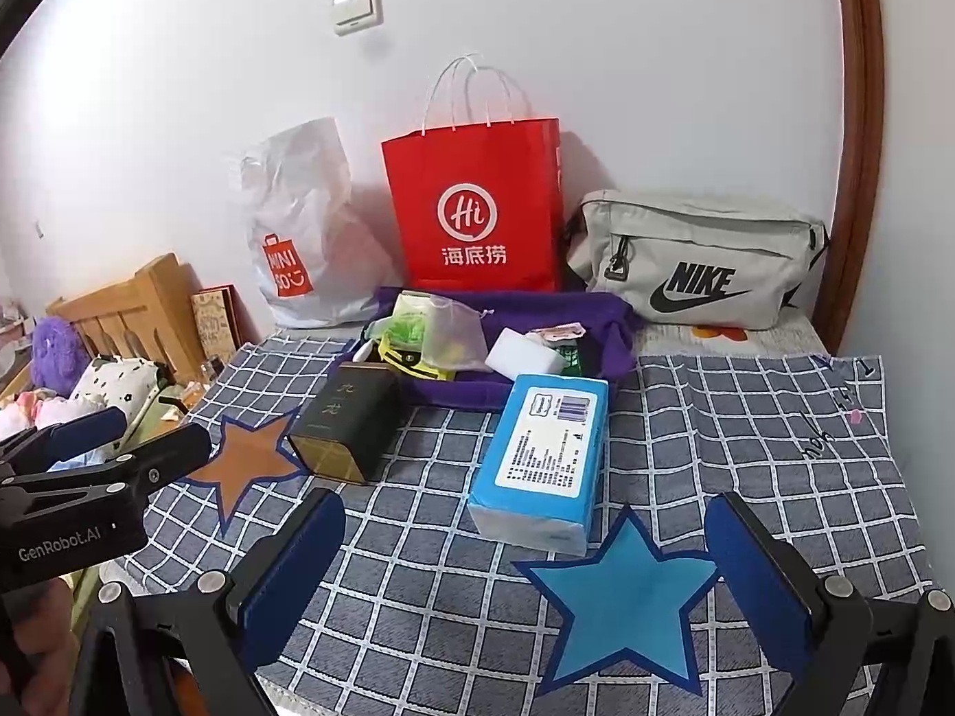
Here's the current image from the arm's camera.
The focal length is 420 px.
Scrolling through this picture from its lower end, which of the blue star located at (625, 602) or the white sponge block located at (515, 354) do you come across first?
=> The blue star.
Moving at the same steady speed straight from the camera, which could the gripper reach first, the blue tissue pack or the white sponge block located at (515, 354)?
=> The blue tissue pack.
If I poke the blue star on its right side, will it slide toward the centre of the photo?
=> Yes.
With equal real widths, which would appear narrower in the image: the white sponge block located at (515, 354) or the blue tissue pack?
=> The white sponge block.
